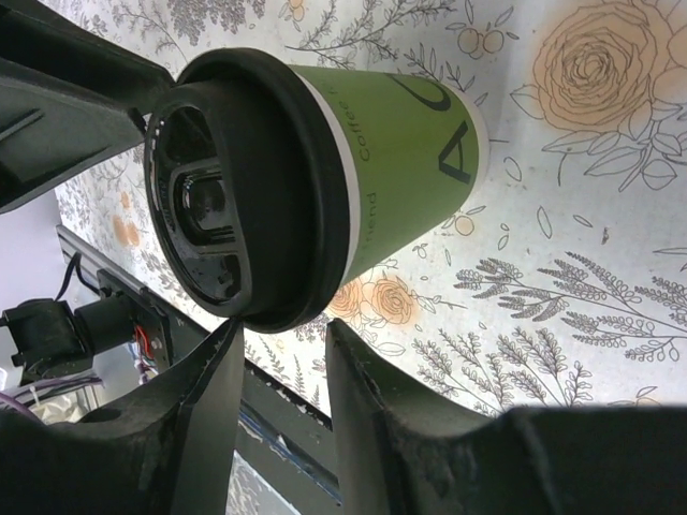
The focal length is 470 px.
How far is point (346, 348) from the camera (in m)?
0.11
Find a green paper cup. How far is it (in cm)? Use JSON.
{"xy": [311, 163], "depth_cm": 11.4}
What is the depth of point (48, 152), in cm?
17.3
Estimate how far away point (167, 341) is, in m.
0.53
